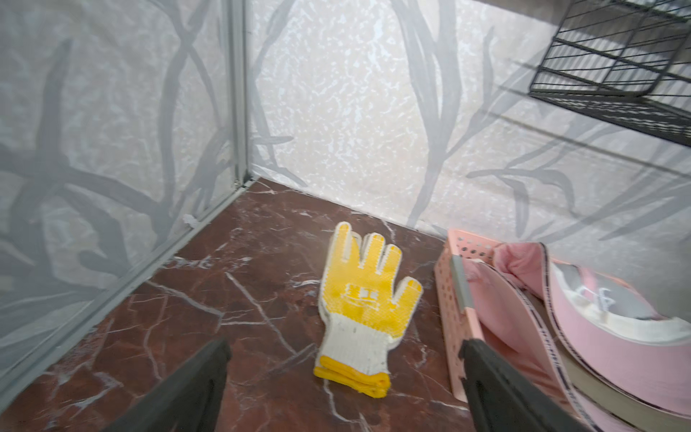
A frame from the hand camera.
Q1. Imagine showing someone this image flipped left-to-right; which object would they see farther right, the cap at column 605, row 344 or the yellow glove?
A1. the yellow glove

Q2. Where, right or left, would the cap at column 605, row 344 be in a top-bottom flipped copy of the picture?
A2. right

